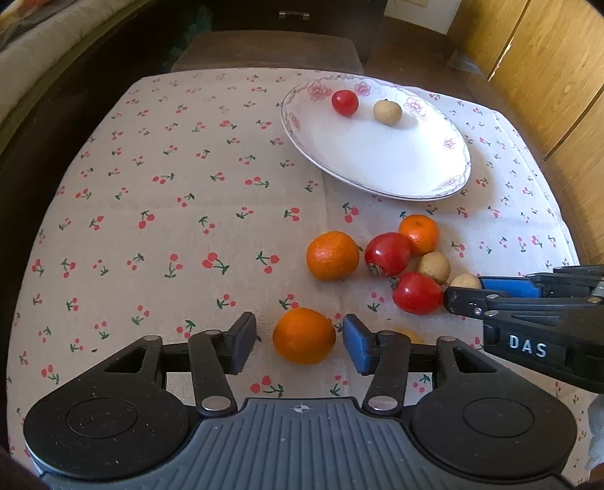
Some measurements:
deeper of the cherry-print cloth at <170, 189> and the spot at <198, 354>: The cherry-print cloth at <170, 189>
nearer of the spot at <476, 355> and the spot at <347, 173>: The spot at <476, 355>
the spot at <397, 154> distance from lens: 25.6 centimetres
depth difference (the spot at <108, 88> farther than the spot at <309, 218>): 7.1 centimetres
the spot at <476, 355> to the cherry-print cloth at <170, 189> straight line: 23.3 centimetres
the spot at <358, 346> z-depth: 11.0 centimetres
